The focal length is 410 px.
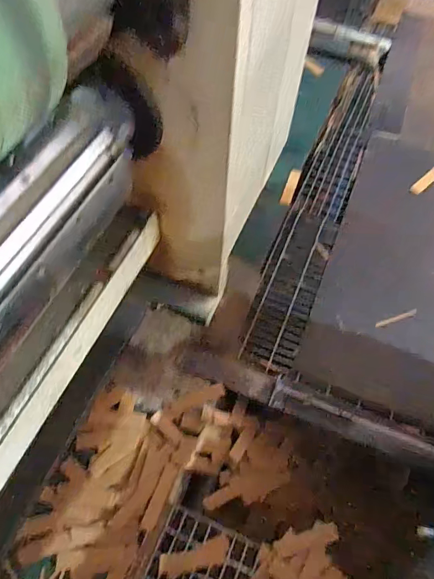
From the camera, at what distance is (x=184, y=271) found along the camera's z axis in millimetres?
1154

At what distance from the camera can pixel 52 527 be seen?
102.3cm

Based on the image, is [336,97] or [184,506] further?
[336,97]

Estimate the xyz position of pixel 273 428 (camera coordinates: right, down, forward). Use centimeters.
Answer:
(16.9, 42.0, 123.3)

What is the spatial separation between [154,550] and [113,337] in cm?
56.5

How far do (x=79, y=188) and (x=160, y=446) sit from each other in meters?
0.77

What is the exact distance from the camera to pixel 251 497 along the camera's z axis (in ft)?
3.89

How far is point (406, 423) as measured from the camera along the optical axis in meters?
1.23

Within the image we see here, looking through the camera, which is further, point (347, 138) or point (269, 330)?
point (347, 138)

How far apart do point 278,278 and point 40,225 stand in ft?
3.18

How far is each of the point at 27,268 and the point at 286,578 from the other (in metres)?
0.93

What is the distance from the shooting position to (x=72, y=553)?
1.00 metres

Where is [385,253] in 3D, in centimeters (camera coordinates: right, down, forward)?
(61.2, -13.0, 149.0)

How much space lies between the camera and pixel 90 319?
0.90 metres

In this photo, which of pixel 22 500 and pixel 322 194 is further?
pixel 322 194

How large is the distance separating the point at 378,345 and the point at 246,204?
60.8 centimetres

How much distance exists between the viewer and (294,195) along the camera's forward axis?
1633 mm

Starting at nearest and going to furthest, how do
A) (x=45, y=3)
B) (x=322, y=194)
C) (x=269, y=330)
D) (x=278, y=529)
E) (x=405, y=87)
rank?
(x=45, y=3)
(x=278, y=529)
(x=269, y=330)
(x=322, y=194)
(x=405, y=87)

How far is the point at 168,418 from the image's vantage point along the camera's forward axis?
1162mm

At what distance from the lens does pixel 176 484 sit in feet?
3.64

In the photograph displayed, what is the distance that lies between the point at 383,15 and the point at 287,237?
1.61 meters

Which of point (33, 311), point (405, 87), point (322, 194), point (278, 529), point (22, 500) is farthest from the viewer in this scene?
point (405, 87)

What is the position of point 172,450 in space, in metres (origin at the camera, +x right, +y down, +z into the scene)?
(-0.121, 0.441, 1.122)
